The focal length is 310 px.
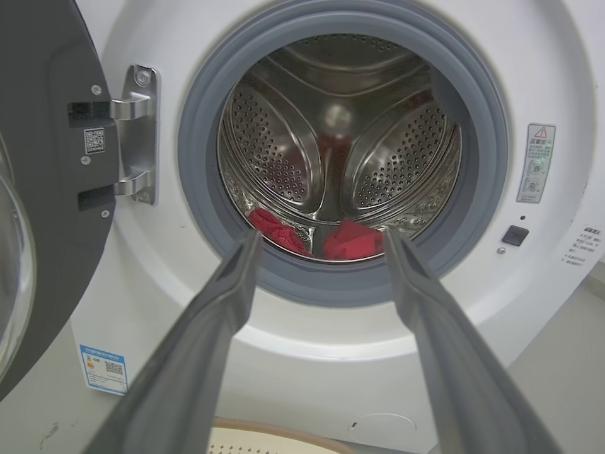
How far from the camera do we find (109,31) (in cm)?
26.8

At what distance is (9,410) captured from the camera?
520 mm

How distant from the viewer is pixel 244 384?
48.9 centimetres

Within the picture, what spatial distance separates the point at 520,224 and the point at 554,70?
16.0 centimetres

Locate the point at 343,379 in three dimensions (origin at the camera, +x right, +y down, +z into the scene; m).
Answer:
(0.060, 0.227, 0.461)

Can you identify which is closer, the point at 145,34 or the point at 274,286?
the point at 145,34

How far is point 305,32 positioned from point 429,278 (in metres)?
0.257

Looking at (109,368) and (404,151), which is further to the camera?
(404,151)

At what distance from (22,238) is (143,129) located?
18.1 cm

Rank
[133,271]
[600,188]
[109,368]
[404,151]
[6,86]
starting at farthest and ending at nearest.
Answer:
[404,151] → [109,368] → [133,271] → [600,188] → [6,86]

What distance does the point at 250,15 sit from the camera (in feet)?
0.867

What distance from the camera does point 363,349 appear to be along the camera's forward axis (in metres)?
0.438

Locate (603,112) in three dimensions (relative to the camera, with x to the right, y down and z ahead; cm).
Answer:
(26.7, -10.2, 24.4)

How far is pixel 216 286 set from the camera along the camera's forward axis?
3.43 inches

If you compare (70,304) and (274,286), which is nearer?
(70,304)

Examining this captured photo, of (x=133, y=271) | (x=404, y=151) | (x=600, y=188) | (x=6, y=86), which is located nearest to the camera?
(x=6, y=86)

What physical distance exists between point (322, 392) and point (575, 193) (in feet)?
1.399

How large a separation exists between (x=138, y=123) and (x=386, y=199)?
1.862ft

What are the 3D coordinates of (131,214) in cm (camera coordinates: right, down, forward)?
(-19.7, -1.4, 37.5)

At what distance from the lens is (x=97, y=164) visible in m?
0.280

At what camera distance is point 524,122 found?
275 millimetres

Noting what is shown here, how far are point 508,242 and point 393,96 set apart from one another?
412 mm

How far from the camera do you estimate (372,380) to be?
456 mm
